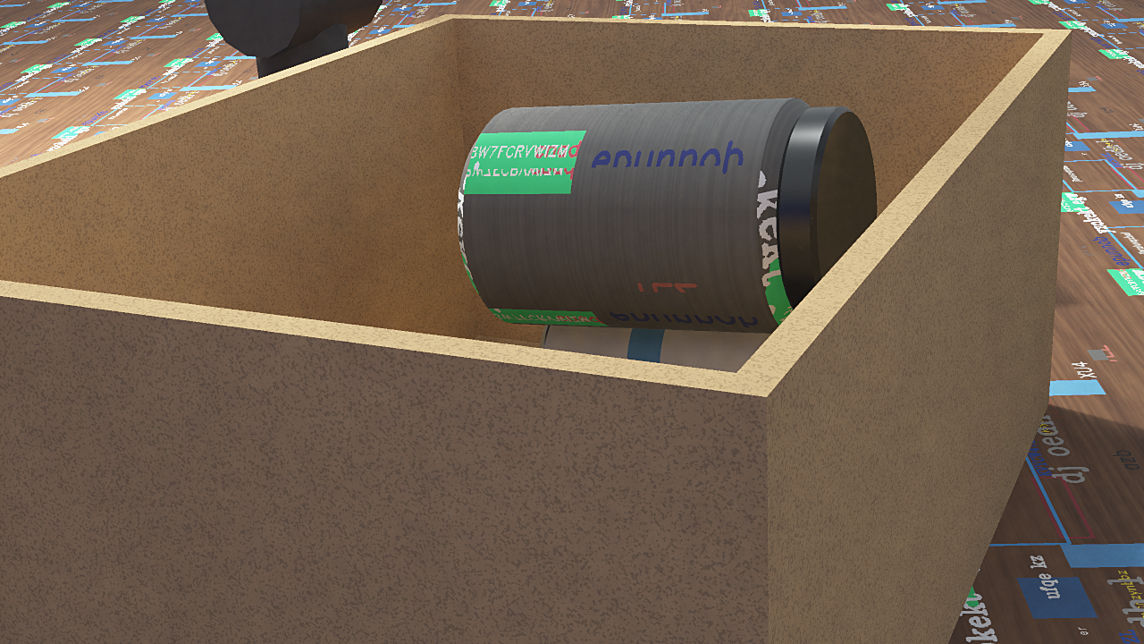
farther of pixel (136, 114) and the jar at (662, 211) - pixel (136, 114)
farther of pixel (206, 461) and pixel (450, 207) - pixel (450, 207)
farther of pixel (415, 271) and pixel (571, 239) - pixel (415, 271)
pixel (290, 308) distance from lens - 646 millimetres
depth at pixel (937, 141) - 663 millimetres
